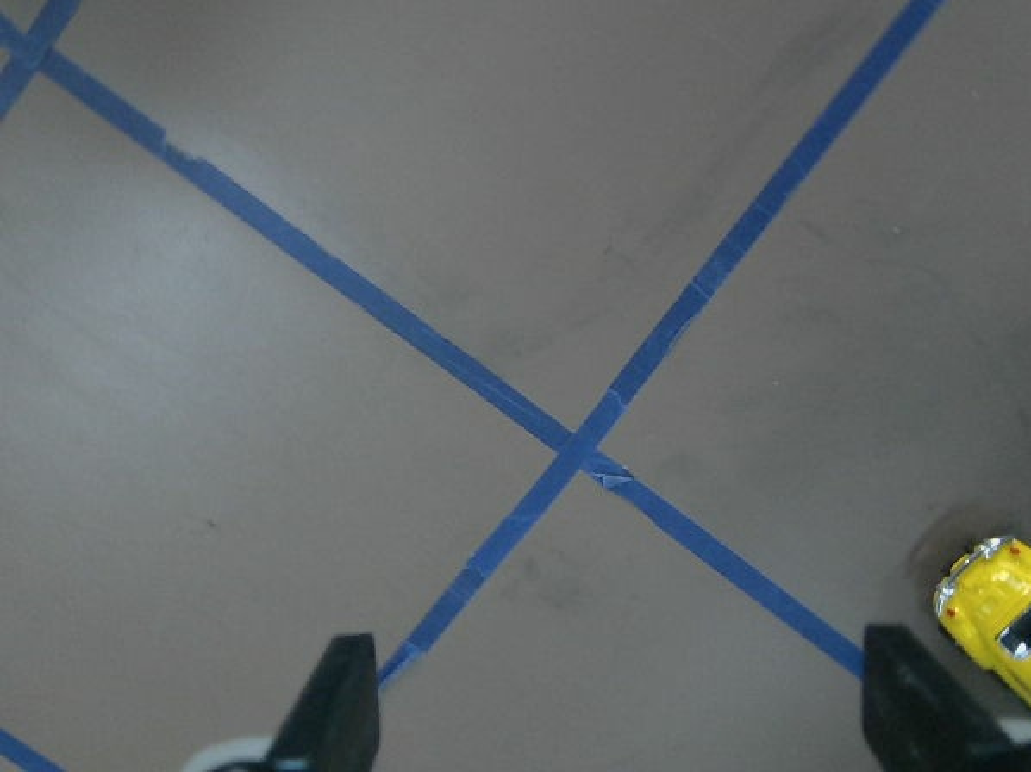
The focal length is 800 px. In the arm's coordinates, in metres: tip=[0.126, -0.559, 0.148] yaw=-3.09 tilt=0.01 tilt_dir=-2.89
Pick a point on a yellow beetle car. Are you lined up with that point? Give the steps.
Yellow beetle car: at (1009, 607)
Going straight down, the gripper lands at: (583, 474)
Offset right in the picture ≈ 0.155 m
Offset up in the picture ≈ -0.048 m
Picture right, in the arm's axes = (cos(yaw), sin(yaw)) = (cos(-3.09), sin(-3.09)) = (-0.999, -0.052)
Picture up, in the arm's axes = (-sin(yaw), cos(yaw)) = (0.052, -0.999)
Move = offset right · picture right + offset up · picture up = 0.155 · (-0.999, -0.052) + (-0.048) · (0.052, -0.999) = (-0.157, 0.040) m
New position = tip + move = (0.126, -0.559) + (-0.157, 0.040) = (-0.031, -0.519) m
Distance to move = √((-0.157)² + 0.040²) = 0.162 m
Lined up (within 0.02 m)? 0.162 ≥ 0.02, so no
